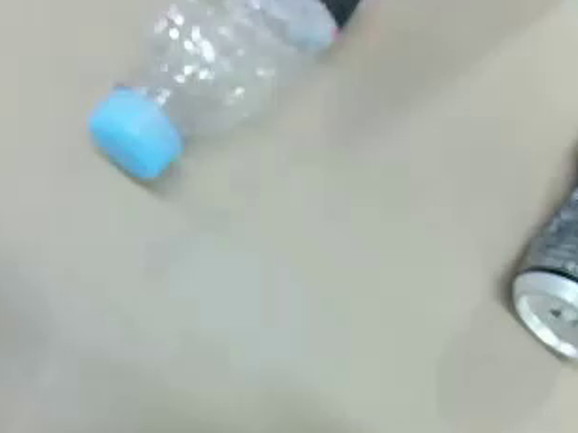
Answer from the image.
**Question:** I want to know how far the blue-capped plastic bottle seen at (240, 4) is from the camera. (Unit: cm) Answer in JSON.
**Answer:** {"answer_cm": 27.8}

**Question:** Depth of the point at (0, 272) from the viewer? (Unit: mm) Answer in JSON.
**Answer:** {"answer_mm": 235}

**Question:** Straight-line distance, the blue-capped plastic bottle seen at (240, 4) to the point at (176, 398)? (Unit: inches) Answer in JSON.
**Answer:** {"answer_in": 6.3}

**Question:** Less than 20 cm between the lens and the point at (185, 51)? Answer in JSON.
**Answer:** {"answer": false}

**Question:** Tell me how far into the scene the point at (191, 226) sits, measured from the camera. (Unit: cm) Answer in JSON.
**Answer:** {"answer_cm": 25.4}

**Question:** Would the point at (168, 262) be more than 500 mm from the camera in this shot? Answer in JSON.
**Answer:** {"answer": false}

